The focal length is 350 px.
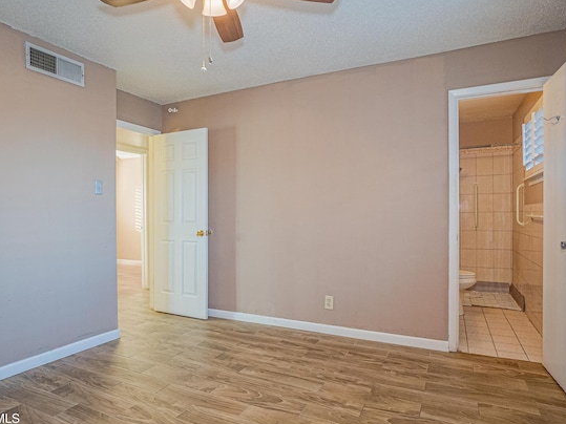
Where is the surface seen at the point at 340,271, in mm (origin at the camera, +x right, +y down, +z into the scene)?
(538, 553, 3278)

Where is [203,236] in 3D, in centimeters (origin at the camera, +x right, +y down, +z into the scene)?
(-85, 26, 377)

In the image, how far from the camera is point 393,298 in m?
3.07

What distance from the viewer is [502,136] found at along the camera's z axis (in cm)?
493

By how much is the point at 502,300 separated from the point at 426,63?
3.39 metres

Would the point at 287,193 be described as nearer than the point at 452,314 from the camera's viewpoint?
No

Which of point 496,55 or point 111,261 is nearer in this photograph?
point 496,55

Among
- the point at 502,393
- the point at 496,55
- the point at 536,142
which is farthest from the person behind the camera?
the point at 536,142

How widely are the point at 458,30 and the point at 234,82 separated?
2.02m

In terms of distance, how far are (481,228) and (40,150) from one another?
5.49 m

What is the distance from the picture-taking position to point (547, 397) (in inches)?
84.9

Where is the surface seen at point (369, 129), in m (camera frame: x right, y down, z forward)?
(0.77, -0.74, 3.16)

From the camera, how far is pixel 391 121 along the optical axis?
308 centimetres

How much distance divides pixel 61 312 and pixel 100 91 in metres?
1.91

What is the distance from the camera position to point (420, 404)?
2080mm

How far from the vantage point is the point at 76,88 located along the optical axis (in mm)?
2952

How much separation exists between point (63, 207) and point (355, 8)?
2.63 m

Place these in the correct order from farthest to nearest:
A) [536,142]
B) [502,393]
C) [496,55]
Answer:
[536,142] > [496,55] > [502,393]

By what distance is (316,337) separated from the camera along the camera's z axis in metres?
3.23

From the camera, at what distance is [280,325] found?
354 centimetres

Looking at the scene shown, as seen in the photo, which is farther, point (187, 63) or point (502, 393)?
point (187, 63)

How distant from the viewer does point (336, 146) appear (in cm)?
329

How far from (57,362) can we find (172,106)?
2876 mm
